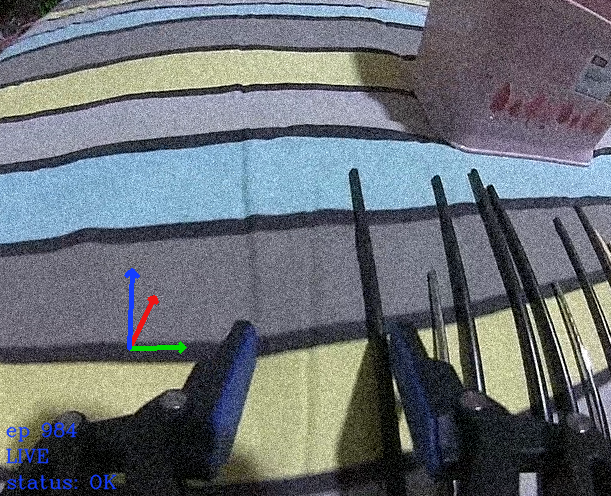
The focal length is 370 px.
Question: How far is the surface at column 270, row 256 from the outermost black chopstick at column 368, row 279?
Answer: 4.0cm.

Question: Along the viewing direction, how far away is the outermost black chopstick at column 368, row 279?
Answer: 14.5cm.

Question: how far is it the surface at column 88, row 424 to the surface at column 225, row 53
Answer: 23.5cm.

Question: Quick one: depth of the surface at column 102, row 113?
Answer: 18.3cm.

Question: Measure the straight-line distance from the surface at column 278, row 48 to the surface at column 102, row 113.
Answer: 13.0cm.

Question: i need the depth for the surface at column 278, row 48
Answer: 23.5cm.

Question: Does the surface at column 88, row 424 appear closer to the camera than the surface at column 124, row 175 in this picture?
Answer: Yes.

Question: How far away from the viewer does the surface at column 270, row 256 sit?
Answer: 14.6cm.

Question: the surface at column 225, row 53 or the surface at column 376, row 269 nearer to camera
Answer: The surface at column 376, row 269.

